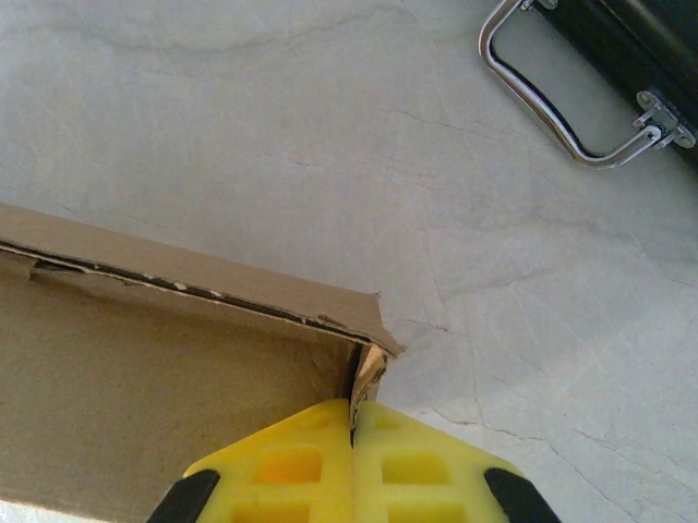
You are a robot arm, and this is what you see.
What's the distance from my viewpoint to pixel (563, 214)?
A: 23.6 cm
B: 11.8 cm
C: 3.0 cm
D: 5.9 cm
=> A
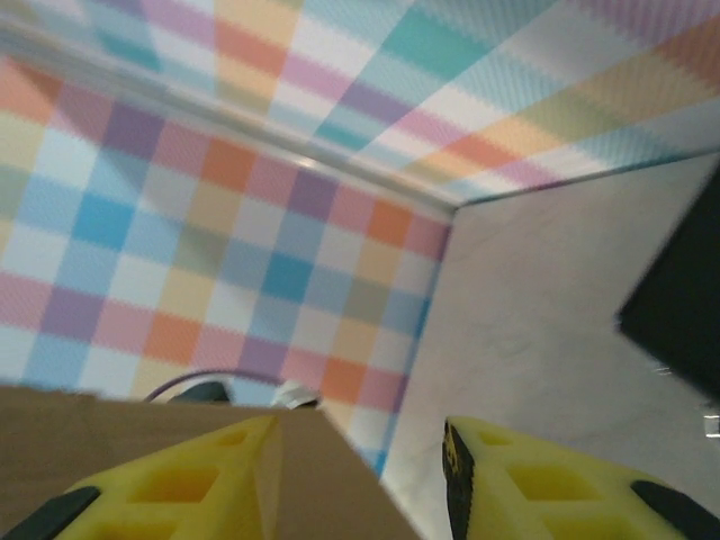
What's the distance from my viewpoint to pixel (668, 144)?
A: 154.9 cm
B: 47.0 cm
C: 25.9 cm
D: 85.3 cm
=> B
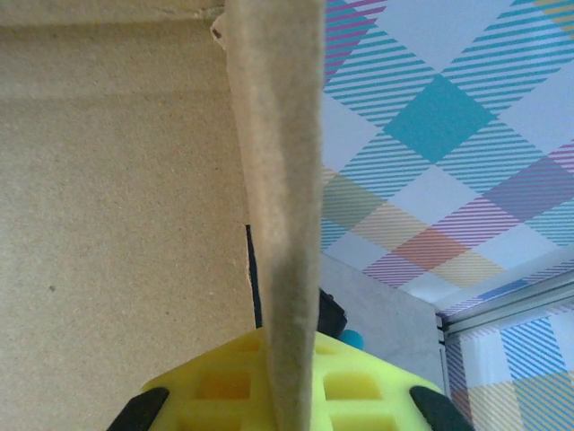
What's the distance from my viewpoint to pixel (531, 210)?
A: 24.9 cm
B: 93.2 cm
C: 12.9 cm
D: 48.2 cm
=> D
